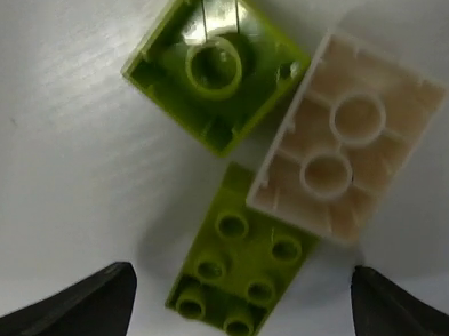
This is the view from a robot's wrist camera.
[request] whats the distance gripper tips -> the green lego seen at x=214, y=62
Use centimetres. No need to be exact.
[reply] 7 cm
